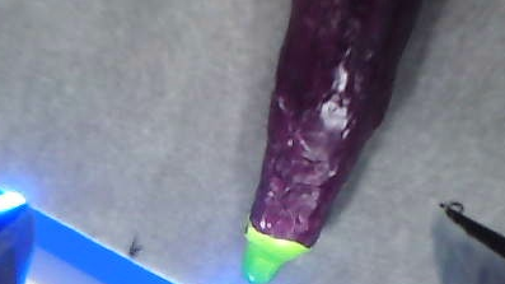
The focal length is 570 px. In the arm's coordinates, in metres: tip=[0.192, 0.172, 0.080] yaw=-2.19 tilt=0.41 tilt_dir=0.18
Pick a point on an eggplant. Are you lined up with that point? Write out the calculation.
Eggplant: pixel (363, 22)
Where the gripper would land: (281, 179)
Offset right in the picture ~ 0.024 m
Offset up in the picture ~ 0.048 m
Picture right, in the arm's axes = (cos(yaw), sin(yaw)) = (cos(-2.19), sin(-2.19)) = (-0.580, -0.814)
Picture up, in the arm's axes = (-sin(yaw), cos(yaw)) = (0.814, -0.580)
Move = offset right * picture right + offset up * picture up = 0.024 * (-0.580, -0.814) + 0.048 * (0.814, -0.580) = (0.025, -0.047) m
Goal = tip + move = (0.192, 0.172) + (0.025, -0.047) = (0.217, 0.125) m
Distance to move = sqrt(0.025**2 + (-0.047)**2) = 0.053 m
Lined up (within 0.02 m)? 0.053 >= 0.02, so no
